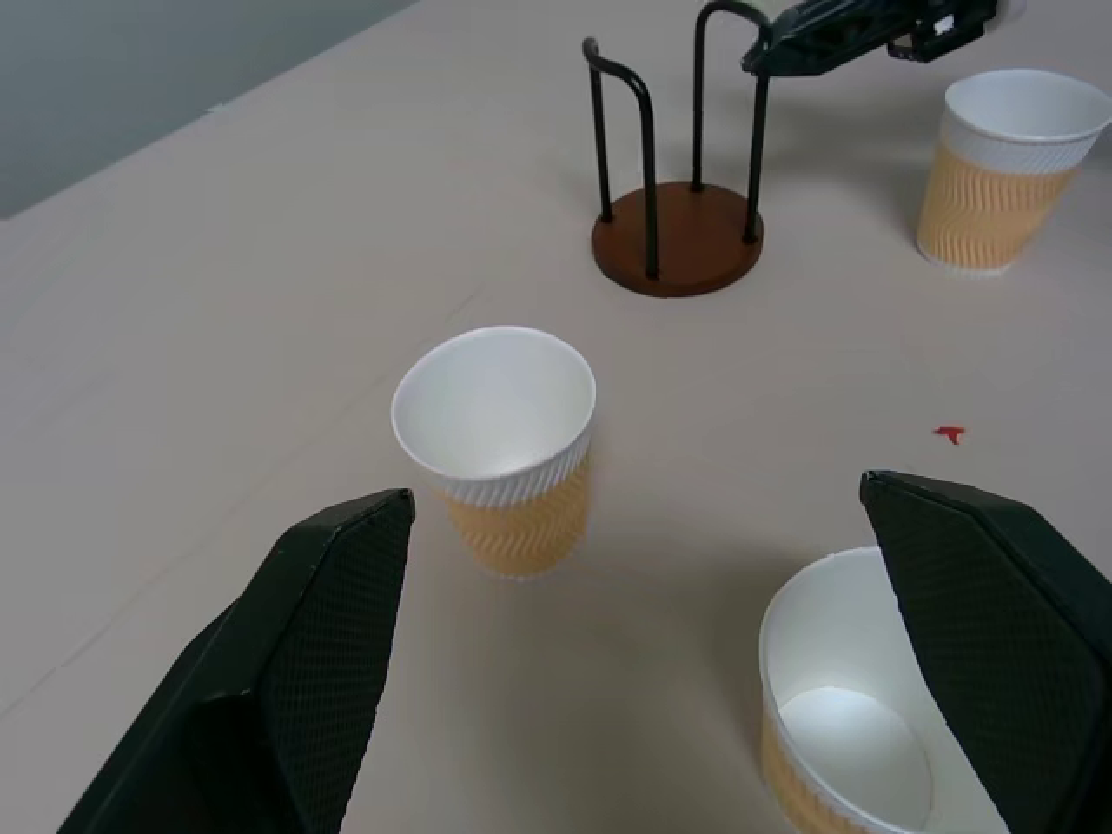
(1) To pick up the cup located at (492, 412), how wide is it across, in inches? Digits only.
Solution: 2.4
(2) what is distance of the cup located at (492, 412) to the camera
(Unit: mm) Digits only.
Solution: 259
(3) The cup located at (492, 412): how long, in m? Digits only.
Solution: 0.092
